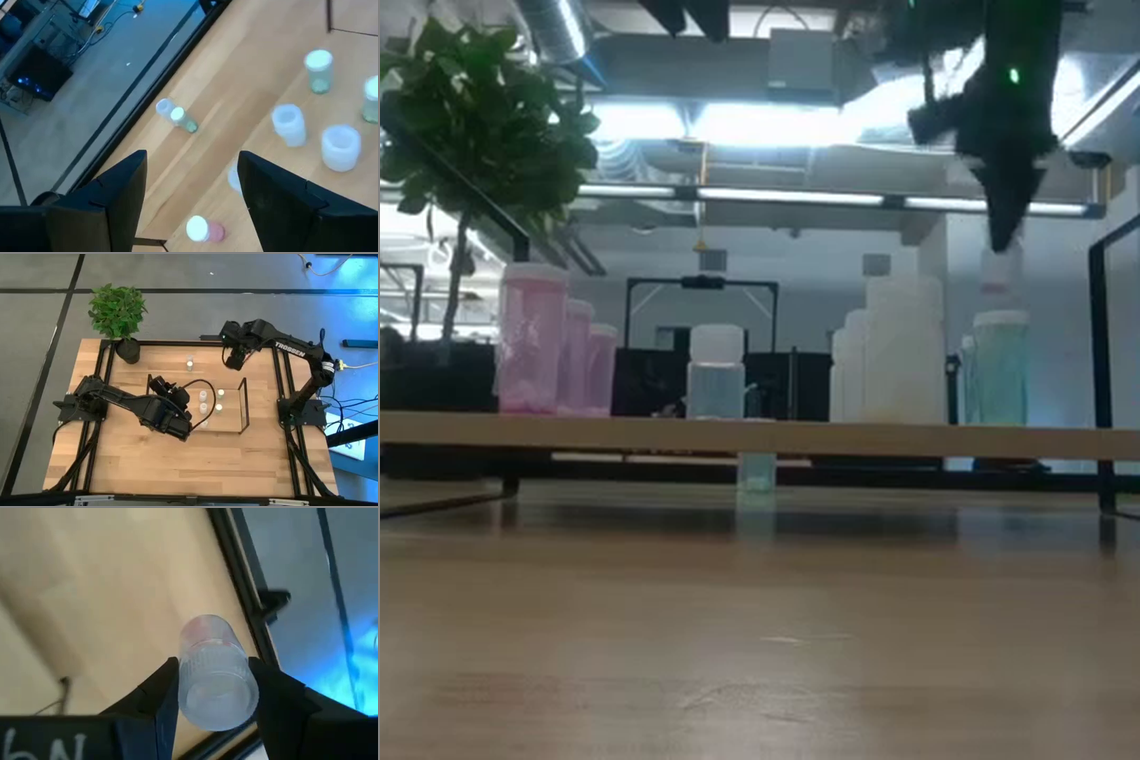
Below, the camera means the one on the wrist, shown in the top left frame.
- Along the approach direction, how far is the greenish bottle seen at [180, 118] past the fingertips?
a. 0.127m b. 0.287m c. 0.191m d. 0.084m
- b. 0.287m
